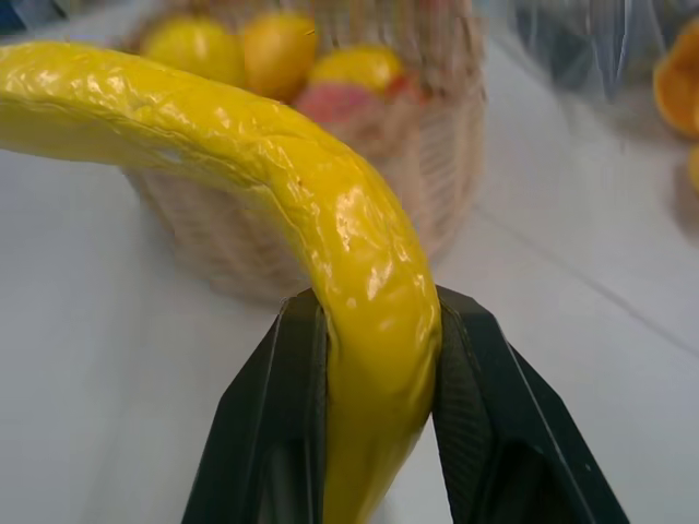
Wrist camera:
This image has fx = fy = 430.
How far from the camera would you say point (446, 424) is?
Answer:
Point (446, 424) lies at roughly 7.3 centimetres from the camera.
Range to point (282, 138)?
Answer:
Point (282, 138) appears at a camera distance of 8.5 centimetres.
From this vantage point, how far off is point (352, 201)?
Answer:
Point (352, 201) appears at a camera distance of 7.9 centimetres.
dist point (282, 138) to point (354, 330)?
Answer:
Measured in 3D, the distance from point (282, 138) to point (354, 330) is 4.0 centimetres.
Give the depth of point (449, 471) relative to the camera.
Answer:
Along the camera's viewing axis, point (449, 471) is 7.1 centimetres out.
